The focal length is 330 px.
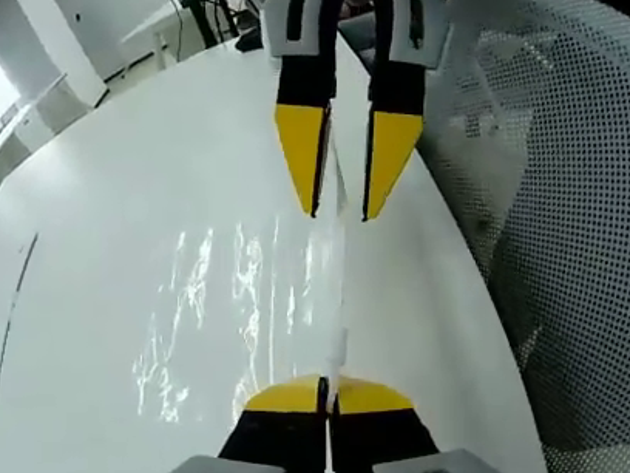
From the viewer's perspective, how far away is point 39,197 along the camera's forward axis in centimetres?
50.1

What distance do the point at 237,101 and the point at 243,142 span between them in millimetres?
112

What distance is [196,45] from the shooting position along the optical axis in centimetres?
196.2

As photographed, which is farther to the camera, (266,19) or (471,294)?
(471,294)

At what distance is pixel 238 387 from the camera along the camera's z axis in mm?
200

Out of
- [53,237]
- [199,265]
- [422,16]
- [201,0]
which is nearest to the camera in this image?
[422,16]

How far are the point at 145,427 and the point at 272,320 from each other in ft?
0.445

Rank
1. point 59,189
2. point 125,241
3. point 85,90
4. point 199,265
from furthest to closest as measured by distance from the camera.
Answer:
1. point 85,90
2. point 59,189
3. point 125,241
4. point 199,265

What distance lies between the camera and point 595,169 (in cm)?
13.6

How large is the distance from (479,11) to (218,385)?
34.1 cm

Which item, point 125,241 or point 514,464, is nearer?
point 514,464

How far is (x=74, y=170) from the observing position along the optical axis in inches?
19.45

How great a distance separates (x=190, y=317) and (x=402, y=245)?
0.172m

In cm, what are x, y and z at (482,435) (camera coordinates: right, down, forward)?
(9.4, 11.4, 14.3)

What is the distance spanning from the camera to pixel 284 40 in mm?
121

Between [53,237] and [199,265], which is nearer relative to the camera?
[199,265]

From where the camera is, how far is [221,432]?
0.601 feet

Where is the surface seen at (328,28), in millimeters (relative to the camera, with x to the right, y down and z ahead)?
(5, -90, 121)

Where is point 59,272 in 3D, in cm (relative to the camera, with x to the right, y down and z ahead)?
(-33.5, 5.1, 33.0)

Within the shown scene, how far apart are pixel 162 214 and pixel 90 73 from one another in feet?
14.901

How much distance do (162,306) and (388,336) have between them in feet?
0.611

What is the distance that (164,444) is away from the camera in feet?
0.602

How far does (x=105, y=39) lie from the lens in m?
3.326
